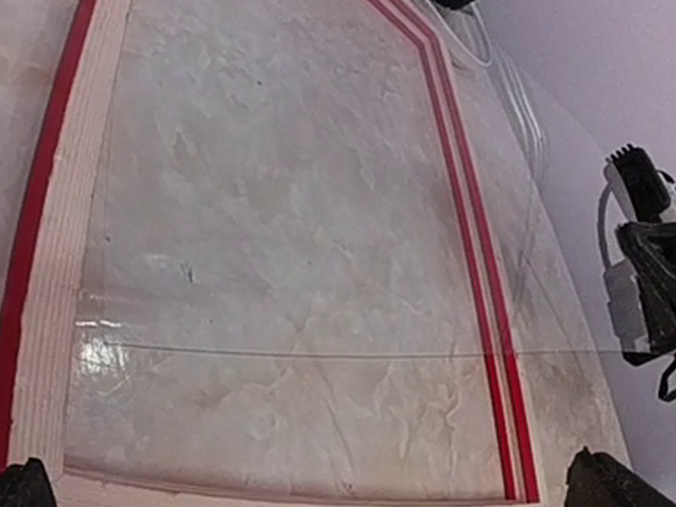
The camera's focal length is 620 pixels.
From the viewpoint of this photo, the spot at pixel (102, 176) is 8.4 inches away.
The spot at pixel (118, 192) has a depth from the camera of 8.5 inches.
The estimated distance from the spot at pixel (97, 458) to the spot at pixel (280, 257) is 5.2 inches.
The estimated depth of the spot at pixel (97, 458) from the camera is 6.7 inches.
The spot at pixel (118, 192) and the spot at pixel (611, 39) are 27.5 inches apart.
Along the camera's viewing axis, the spot at pixel (564, 102) is 29.4 inches out.
The distance from the camera to the spot at pixel (333, 131) is 14.3 inches.
Checking the spot at pixel (280, 257) against the spot at pixel (611, 39), the farther from the camera turns out to be the spot at pixel (611, 39).
